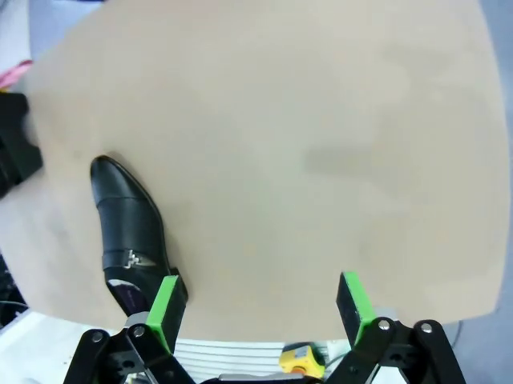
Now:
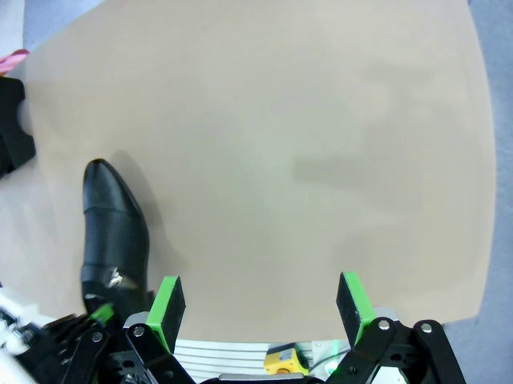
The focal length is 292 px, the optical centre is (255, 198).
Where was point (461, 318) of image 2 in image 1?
[477, 314]
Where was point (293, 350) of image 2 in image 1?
[309, 347]
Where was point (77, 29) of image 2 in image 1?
[72, 38]
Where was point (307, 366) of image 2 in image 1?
[323, 363]
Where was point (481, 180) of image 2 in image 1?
[493, 168]
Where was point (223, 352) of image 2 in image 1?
[239, 350]
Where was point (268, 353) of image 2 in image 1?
[283, 350]
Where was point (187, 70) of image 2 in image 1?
[180, 72]
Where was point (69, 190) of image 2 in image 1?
[77, 197]
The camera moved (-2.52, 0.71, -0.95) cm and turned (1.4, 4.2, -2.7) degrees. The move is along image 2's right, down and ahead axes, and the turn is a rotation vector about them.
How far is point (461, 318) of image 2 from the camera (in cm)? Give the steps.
In image 1: (477, 314)
Lens distortion: too large to triangulate
Estimated depth ≈ 35.4 cm
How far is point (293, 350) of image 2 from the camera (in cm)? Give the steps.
In image 1: (309, 347)
Lens distortion: too large to triangulate
Estimated depth ≈ 56.3 cm
